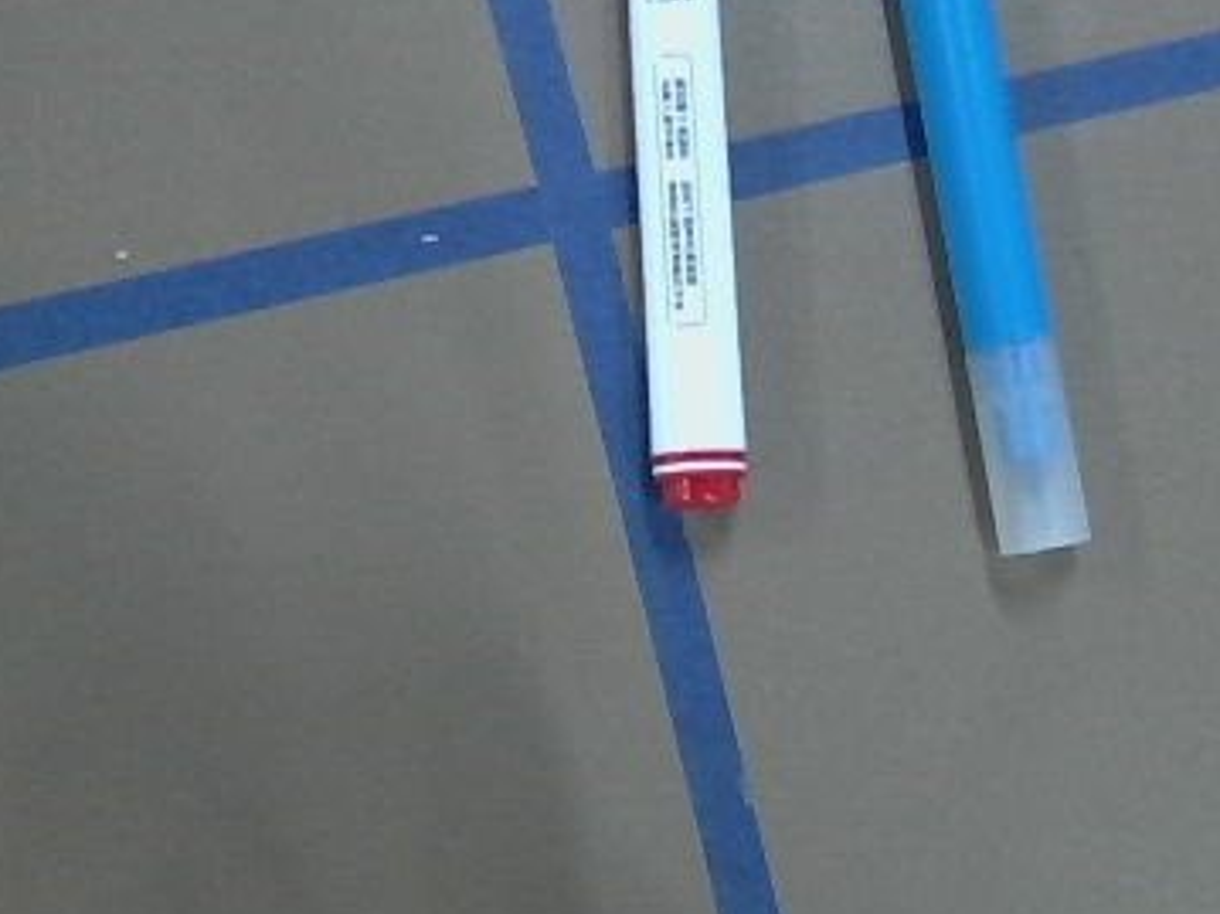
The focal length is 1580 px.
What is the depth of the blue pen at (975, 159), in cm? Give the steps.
Real size ≈ 1.4 cm
Opposite edges: (929, 168), (1012, 153)
Size in pixels = √((1012 - 929)² + (168 - 153)²) = 84 px
Distance from the camera = focal length · real size / size in pixels = 1580 · 1.4 / 84 = 26.3 cm
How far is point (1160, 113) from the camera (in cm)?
27.9
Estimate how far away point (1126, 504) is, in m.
0.276
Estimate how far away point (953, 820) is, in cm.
27.0
